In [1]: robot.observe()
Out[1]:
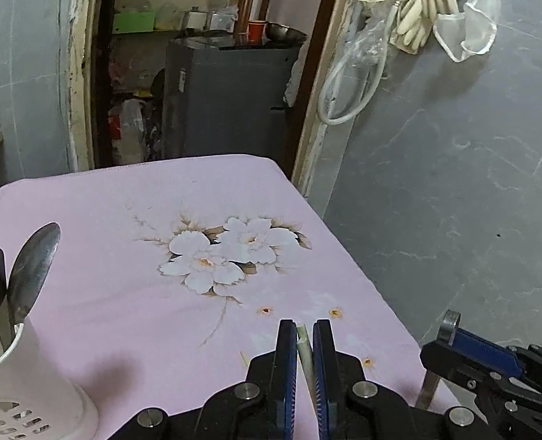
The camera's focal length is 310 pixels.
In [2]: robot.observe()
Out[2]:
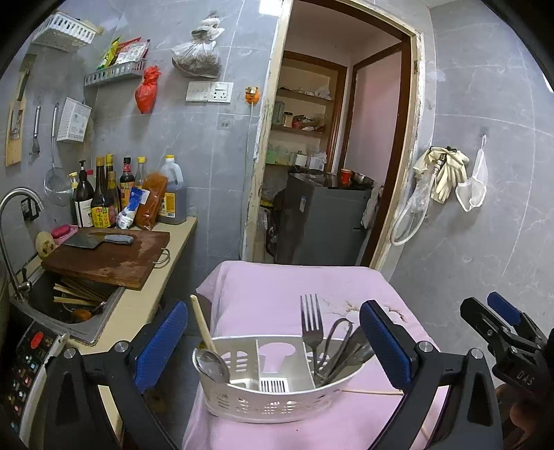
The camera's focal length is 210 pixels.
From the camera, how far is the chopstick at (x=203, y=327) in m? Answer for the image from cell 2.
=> Around 0.187 meters
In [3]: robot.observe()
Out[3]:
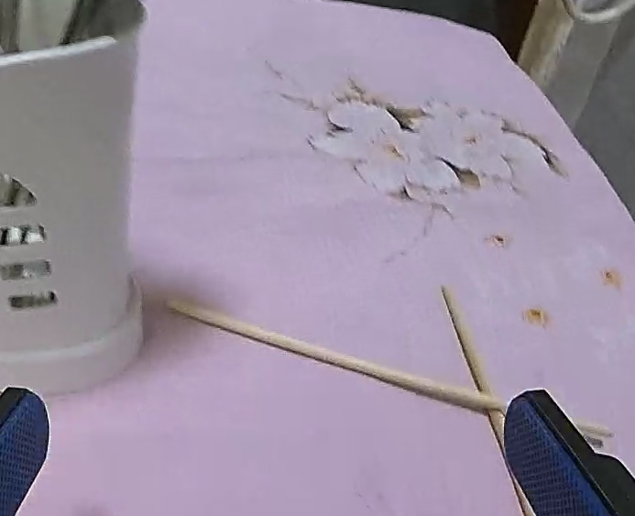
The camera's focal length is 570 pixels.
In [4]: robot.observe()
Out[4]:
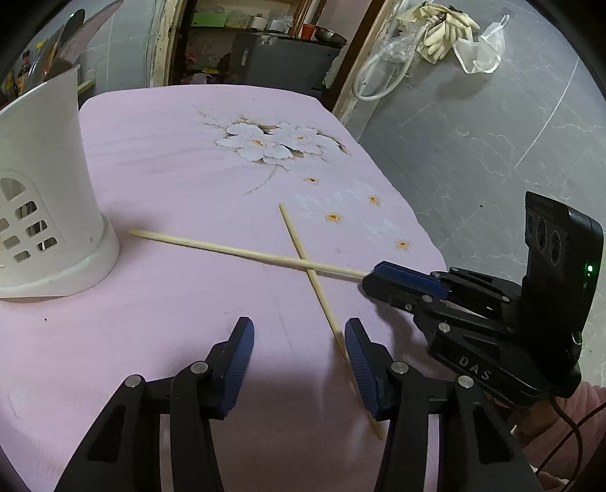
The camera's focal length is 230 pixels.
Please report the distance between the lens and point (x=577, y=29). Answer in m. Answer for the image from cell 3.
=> Around 0.885 meters
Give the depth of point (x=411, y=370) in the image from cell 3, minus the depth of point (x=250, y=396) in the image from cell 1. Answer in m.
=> 0.153 meters
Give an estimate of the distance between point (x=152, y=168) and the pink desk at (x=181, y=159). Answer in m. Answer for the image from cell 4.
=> Around 0.032 meters
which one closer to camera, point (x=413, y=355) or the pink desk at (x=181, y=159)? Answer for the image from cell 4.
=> Point (x=413, y=355)
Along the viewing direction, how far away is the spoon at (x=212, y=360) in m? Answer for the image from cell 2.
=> Around 0.168 meters
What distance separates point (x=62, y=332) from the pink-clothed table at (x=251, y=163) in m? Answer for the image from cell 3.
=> Around 0.162 meters
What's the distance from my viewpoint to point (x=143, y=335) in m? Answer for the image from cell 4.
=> Around 0.108 meters
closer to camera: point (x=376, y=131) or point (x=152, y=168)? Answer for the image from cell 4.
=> Point (x=152, y=168)
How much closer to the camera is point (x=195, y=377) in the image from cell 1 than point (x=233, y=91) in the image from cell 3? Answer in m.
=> 0.126 meters
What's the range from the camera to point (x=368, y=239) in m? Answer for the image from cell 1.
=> Around 0.988 meters
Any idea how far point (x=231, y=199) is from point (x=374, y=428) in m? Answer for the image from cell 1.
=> Around 0.409 meters
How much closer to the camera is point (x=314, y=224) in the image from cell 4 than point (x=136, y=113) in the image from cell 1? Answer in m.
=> 1.353 meters
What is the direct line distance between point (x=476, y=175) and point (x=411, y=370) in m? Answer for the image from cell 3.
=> Around 0.167 meters
